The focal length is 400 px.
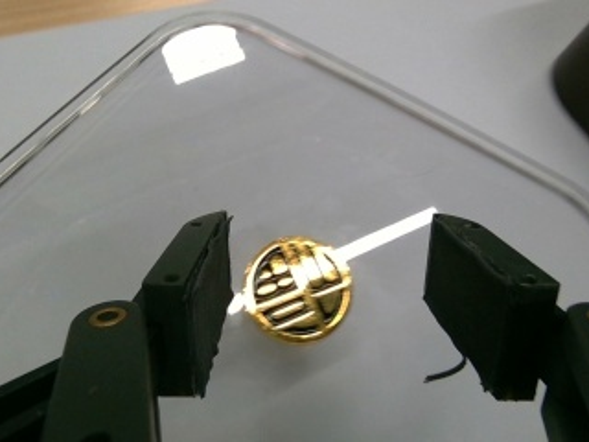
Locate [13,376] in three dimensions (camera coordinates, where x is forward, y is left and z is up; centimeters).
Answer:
(12.8, 9.2, -5.1)

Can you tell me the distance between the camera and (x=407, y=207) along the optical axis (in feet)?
0.588

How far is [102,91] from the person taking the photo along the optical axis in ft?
0.604

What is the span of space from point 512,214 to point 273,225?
113 millimetres

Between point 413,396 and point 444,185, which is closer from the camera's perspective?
point 413,396

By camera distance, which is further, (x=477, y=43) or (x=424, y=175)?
(x=477, y=43)

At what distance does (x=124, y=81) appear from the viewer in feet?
0.617

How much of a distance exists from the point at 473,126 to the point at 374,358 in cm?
13.3

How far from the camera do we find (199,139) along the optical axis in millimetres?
180

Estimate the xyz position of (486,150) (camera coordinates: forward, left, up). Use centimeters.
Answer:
(20.1, -9.7, 3.6)

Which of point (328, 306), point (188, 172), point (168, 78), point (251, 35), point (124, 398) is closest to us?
point (124, 398)

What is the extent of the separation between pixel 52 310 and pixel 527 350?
0.144m

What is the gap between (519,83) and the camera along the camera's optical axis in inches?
8.94

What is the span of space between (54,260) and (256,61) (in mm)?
134

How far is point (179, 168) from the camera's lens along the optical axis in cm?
17.1

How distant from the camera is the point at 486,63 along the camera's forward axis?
0.760ft

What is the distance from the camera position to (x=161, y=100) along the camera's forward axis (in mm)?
187

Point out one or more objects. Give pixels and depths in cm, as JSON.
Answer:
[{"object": "gold knob", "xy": [299, 288], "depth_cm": 12.9}]
